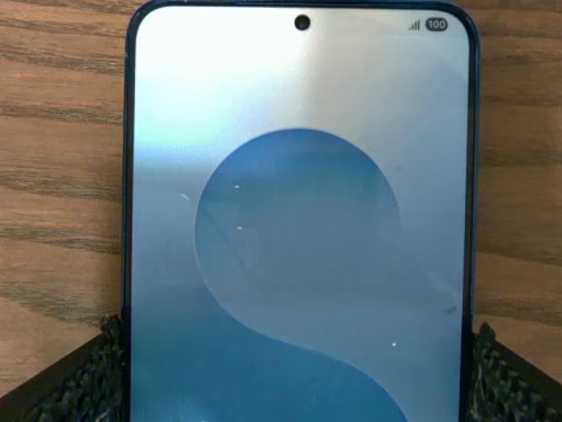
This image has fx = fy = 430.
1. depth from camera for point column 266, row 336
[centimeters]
9.0 centimeters
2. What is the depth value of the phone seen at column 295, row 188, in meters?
0.089 meters
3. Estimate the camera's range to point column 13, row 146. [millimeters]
97 millimeters
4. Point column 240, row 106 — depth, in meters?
0.089 meters
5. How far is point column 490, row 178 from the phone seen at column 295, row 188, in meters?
0.049 meters
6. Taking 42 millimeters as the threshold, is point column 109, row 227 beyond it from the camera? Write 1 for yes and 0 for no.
1
